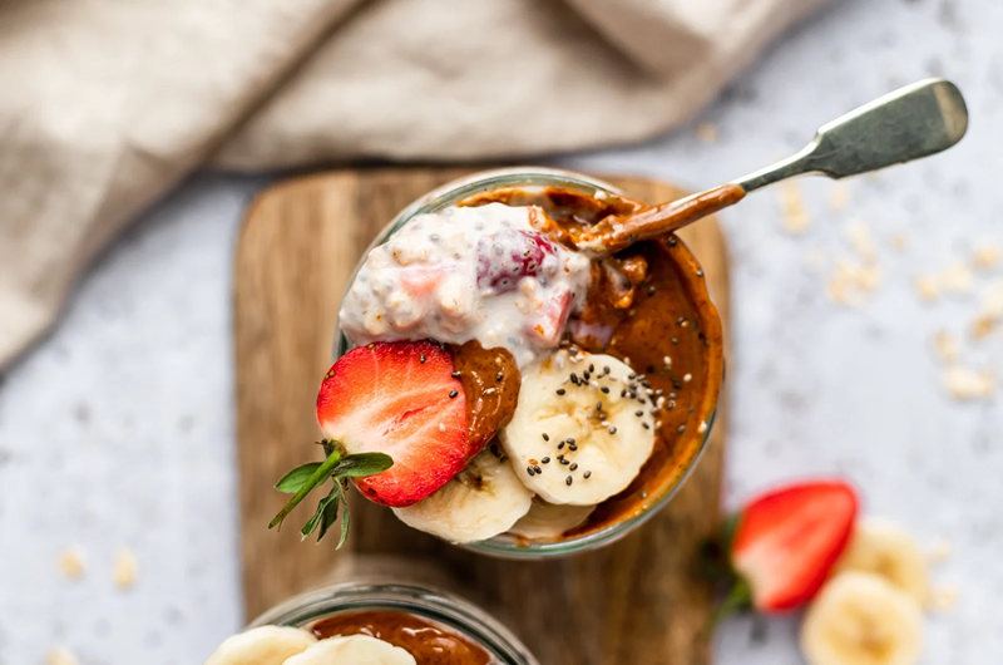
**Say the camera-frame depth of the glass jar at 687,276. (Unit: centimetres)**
32.4

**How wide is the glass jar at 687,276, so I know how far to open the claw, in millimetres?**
84

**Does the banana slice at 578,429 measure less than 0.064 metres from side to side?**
Yep.

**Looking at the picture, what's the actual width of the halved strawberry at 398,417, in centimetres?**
3.3

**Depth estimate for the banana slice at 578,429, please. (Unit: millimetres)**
320

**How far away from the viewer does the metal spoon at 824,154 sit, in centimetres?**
33.0

